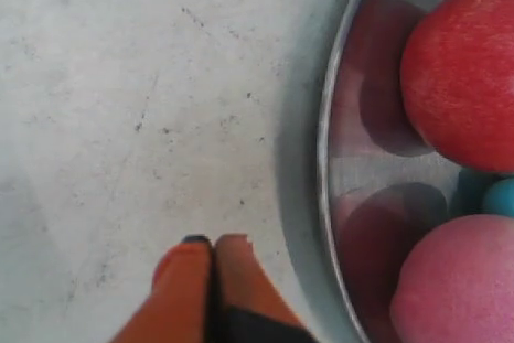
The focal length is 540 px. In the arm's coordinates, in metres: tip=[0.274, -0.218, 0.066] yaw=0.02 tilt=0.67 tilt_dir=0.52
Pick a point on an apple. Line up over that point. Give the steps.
Apple: pixel (489, 72)
Spot straight below the gripper: (88, 215)
Gap right in the image ≈ 0.140 m
Gap up in the image ≈ 0.049 m
Image right, in the arm's axes = (cos(yaw), sin(yaw)) = (cos(0.02), sin(0.02)) = (1.000, 0.020)
Image up, in the arm's axes = (-sin(yaw), cos(yaw)) = (-0.020, 1.000)
Move = gap right × image right + gap up × image up = 0.140 × (1.000, 0.020) + 0.049 × (-0.020, 1.000) = (0.139, 0.052) m
New position = tip + move = (0.274, -0.218) + (0.139, 0.052) = (0.413, -0.166) m
Length of the move = √(0.139² + 0.052²) = 0.148 m
Lined up already (within 0.02 m)? 0.148 ≥ 0.02, so no
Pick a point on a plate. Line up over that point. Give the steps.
Plate: pixel (355, 180)
Spot straight below the gripper: (88, 215)
Gap right in the image ≈ 0.124 m
Gap up in the image ≈ 0.003 m
Image right, in the arm's axes = (cos(yaw), sin(yaw)) = (cos(0.02), sin(0.02)) = (1.000, 0.020)
Image up, in the arm's axes = (-sin(yaw), cos(yaw)) = (-0.020, 1.000)
Move = gap right × image right + gap up × image up = 0.124 × (1.000, 0.020) + 0.003 × (-0.020, 1.000) = (0.124, 0.005) m
New position = tip + move = (0.274, -0.218) + (0.124, 0.005) = (0.398, -0.213) m
Length of the move = √(0.124² + 0.005²) = 0.124 m
Lined up already (within 0.02 m)? 0.124 ≥ 0.02, so no
